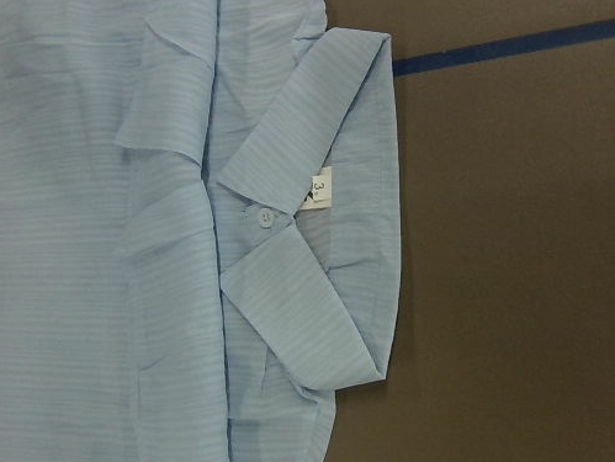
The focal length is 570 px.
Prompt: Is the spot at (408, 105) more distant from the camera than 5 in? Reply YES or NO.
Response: YES

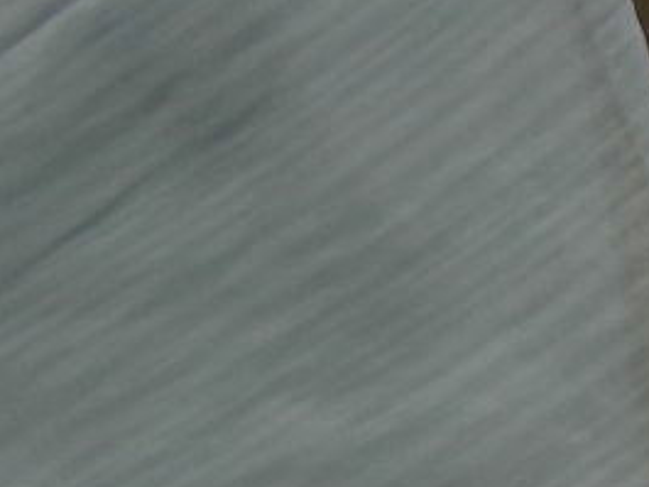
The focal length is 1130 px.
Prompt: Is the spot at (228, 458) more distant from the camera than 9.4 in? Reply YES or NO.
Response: NO

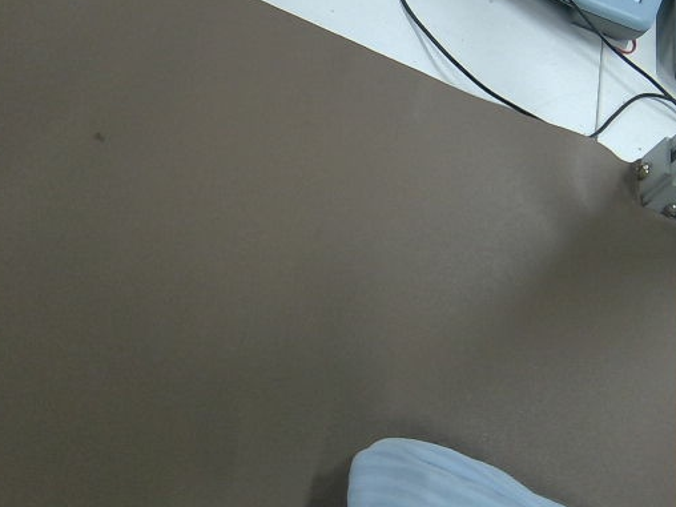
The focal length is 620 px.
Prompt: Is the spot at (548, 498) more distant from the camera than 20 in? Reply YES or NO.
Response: NO

